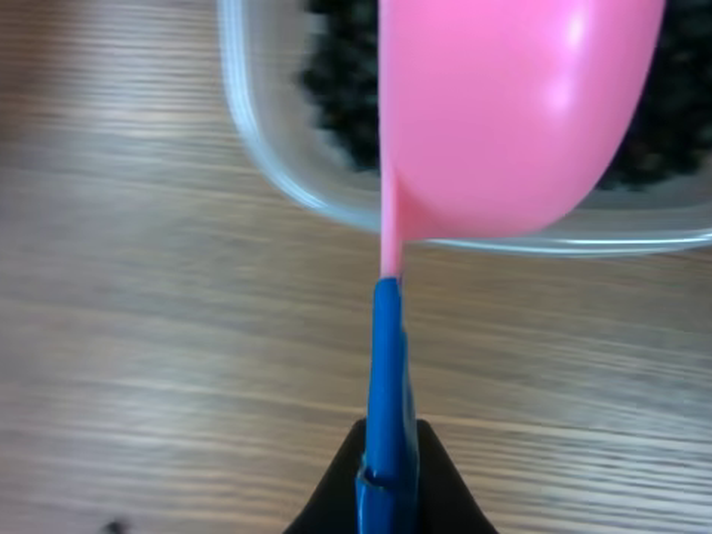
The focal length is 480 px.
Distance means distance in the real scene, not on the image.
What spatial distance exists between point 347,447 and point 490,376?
0.15 m

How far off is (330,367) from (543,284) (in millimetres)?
104

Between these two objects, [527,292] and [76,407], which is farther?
[76,407]

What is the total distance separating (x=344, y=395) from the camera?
0.23 m

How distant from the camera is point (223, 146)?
209 millimetres

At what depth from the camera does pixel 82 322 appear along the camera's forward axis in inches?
9.60

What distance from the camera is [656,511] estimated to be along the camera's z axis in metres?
0.22

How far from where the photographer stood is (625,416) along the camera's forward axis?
0.21m

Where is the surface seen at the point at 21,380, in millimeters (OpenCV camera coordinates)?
(-170, 58, 259)

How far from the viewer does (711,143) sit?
0.14m

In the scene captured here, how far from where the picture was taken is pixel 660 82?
0.455 ft

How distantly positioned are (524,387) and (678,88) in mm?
136

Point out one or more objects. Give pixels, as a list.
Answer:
- pink scoop (519, 103)

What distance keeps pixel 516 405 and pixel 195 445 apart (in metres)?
0.16

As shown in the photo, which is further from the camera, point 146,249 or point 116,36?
point 146,249

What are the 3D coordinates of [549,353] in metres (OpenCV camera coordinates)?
(0.087, 0.039, 0.209)

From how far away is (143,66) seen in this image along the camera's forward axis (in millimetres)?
206

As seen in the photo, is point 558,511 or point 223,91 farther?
point 558,511
